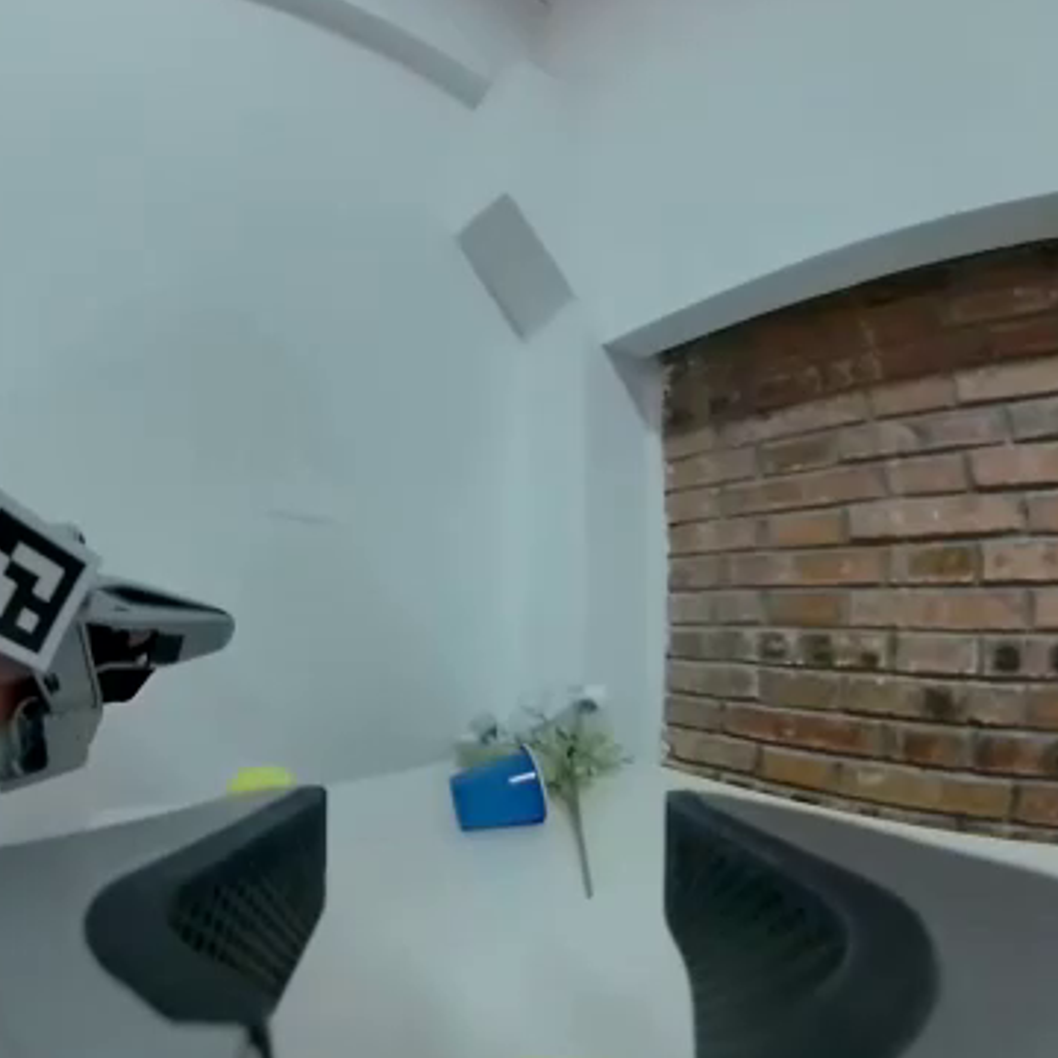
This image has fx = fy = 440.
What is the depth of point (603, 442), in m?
0.696
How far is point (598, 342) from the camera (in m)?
0.709
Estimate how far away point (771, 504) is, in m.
0.616
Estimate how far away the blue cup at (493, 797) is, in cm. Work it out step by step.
True size ~ 7.8 cm
Opposite edges: (457, 810), (541, 782)
Size in pixels = sqrt((541 - 457)**2 + (810 - 782)**2) = 89 px
Distance = focal length * true size / size in pixels = 440 * 7.8 / 89 = 38.6 cm
